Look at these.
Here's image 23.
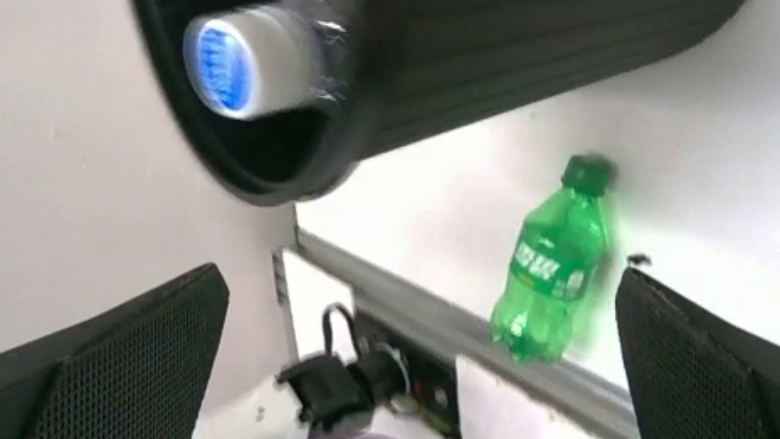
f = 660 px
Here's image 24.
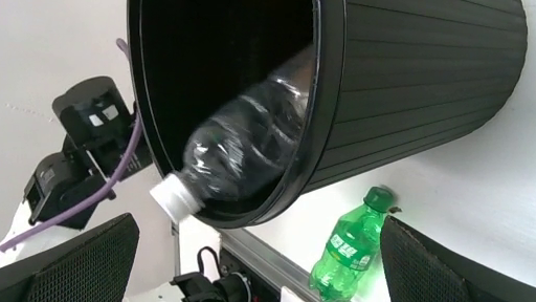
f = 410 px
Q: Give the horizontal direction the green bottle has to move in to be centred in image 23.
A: left
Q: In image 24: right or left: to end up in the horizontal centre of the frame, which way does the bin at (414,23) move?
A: left
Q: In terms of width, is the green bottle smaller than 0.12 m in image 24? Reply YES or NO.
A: YES
